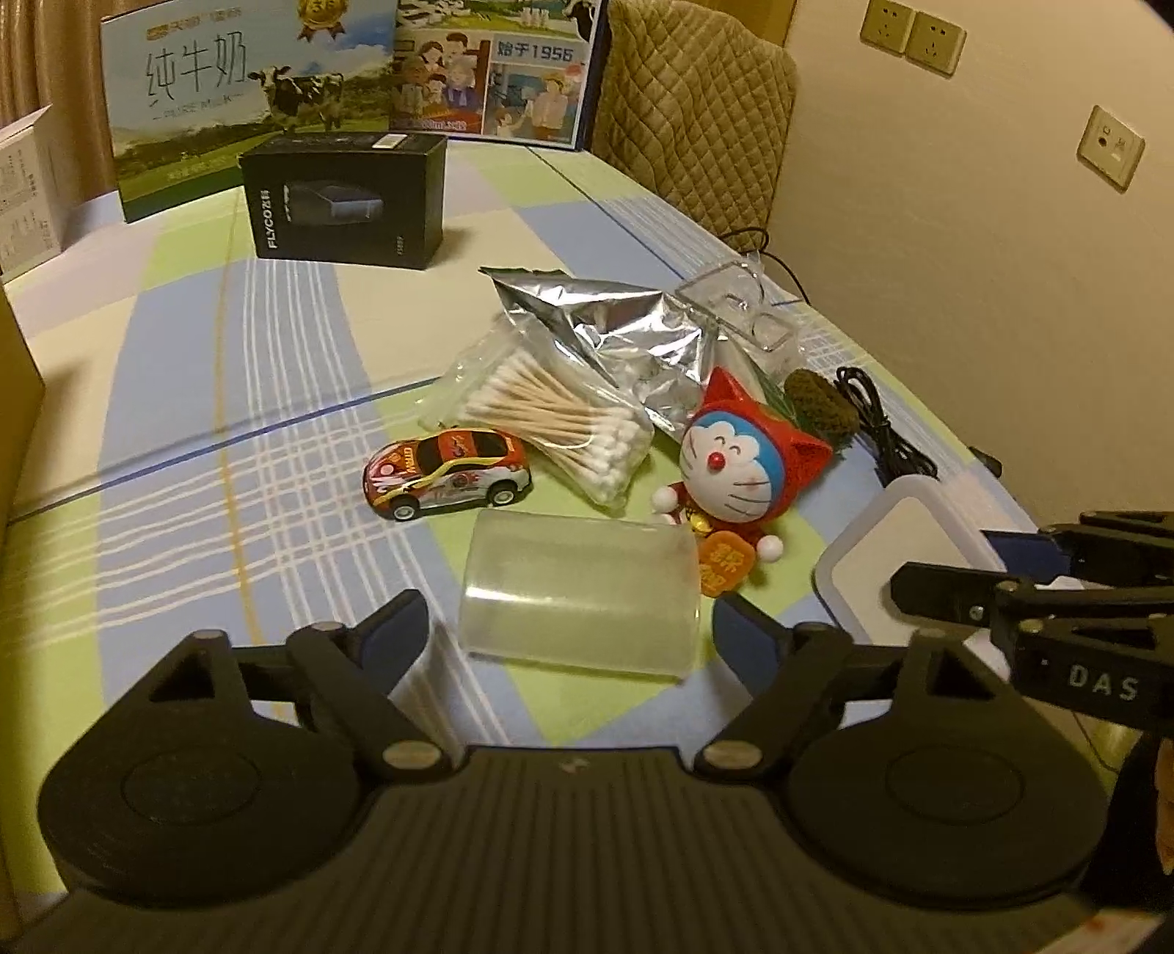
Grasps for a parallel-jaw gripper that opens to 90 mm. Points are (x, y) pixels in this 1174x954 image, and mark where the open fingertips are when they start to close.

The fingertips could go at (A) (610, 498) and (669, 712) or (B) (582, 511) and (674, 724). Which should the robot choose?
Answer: B

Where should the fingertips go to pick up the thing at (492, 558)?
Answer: [[544, 505], [612, 724]]

